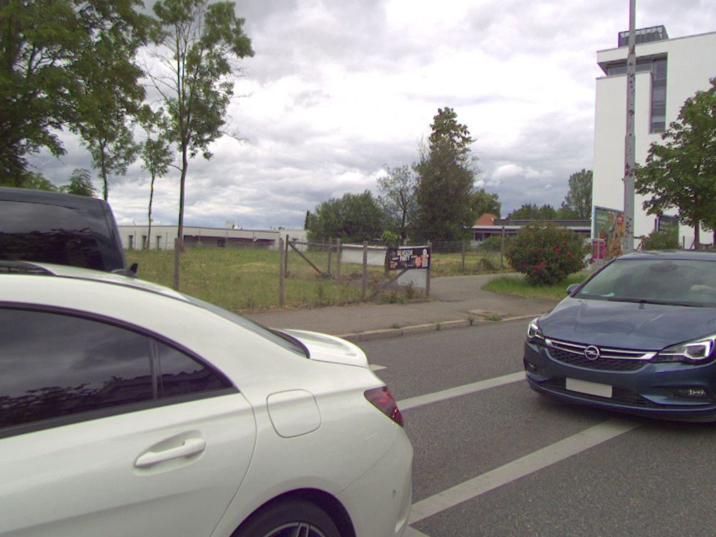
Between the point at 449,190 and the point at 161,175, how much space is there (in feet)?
95.7

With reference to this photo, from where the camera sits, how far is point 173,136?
32.1m

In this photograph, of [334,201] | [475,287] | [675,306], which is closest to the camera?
[675,306]

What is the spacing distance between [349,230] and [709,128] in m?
33.9

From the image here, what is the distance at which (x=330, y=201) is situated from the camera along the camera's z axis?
188 feet

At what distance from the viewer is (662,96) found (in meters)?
74.2

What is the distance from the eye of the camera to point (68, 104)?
27.2 meters

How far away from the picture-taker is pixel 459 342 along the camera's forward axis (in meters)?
9.37

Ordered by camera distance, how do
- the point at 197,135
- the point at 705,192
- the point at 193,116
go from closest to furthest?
the point at 705,192
the point at 197,135
the point at 193,116

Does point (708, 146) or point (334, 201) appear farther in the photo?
point (334, 201)

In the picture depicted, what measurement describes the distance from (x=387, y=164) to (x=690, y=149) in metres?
35.6

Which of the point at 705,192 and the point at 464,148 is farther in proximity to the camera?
the point at 464,148

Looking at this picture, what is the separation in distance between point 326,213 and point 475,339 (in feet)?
151

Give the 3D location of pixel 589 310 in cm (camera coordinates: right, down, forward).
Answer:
(212, 37, 593)

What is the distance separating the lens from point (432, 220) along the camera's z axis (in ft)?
200

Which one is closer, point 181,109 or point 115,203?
point 115,203

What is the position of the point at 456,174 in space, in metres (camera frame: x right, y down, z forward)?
(9.50, -8.78, 60.30)

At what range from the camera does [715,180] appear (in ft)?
87.9

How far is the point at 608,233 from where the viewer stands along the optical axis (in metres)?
33.9

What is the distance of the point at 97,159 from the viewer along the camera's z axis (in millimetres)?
37454

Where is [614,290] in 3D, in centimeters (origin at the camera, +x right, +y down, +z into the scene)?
(265, 22, 667)

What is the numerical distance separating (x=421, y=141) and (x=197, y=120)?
1366 inches

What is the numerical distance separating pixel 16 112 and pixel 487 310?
20648mm
